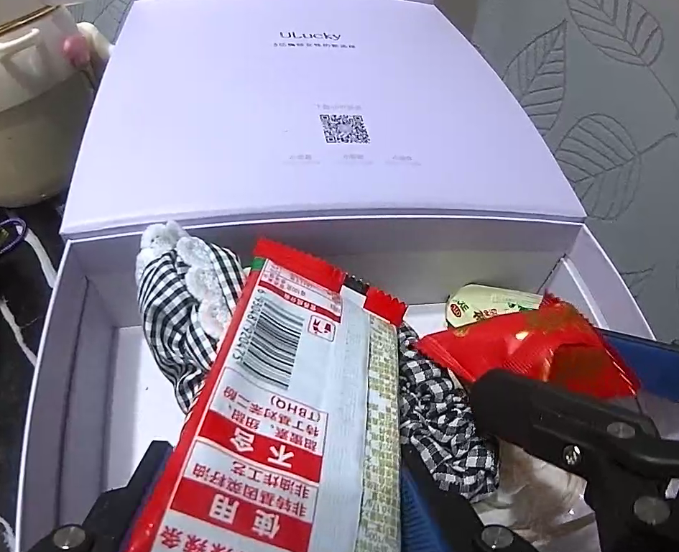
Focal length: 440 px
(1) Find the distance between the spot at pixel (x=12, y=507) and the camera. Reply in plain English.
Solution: The spot at pixel (x=12, y=507) sits about 11.9 cm away.
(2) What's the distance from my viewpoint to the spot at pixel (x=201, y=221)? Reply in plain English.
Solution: The camera is 14.7 cm from the spot at pixel (x=201, y=221).
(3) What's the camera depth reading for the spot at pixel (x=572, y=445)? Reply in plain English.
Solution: Roughly 8.7 cm from the viewpoint.
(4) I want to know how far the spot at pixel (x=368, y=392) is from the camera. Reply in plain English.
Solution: 11.6 cm.
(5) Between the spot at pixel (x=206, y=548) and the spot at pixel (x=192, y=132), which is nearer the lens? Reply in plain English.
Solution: The spot at pixel (x=206, y=548).
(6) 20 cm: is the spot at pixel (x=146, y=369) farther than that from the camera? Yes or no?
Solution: No.
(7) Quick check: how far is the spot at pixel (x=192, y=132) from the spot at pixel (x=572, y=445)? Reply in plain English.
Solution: Estimated: 17.1 cm.
